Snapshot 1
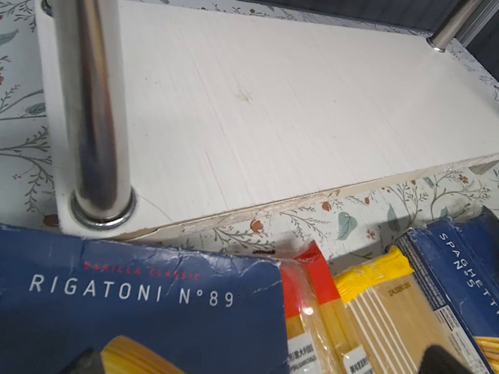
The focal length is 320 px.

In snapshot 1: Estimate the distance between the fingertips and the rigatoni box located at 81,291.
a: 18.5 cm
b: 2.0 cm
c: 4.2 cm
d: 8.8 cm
d

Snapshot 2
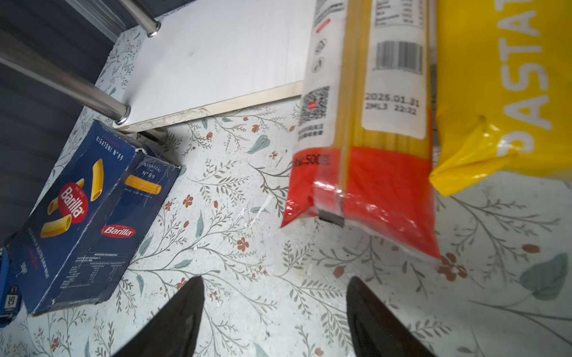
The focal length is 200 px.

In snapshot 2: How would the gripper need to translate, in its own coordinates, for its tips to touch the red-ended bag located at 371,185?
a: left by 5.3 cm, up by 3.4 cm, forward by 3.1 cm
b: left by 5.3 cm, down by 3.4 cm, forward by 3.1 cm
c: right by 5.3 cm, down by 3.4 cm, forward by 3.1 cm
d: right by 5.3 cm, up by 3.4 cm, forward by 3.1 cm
d

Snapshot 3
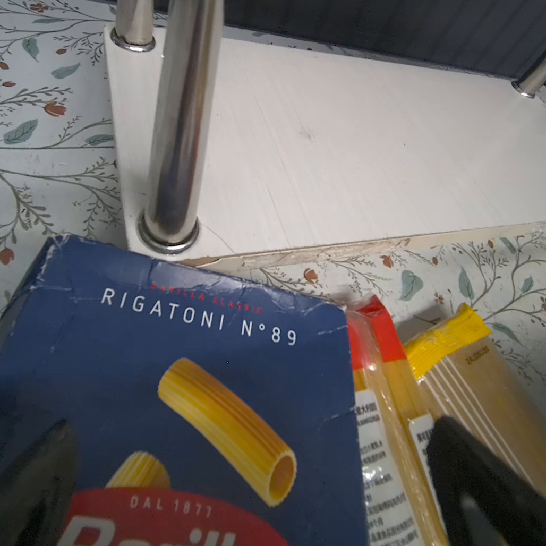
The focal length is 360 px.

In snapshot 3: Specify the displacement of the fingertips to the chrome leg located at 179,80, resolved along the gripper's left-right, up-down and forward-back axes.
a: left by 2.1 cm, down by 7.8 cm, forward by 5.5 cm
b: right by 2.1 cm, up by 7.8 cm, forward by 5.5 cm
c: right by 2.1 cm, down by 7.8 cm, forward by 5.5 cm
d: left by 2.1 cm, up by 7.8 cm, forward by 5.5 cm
d

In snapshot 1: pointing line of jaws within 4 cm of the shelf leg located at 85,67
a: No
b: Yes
a

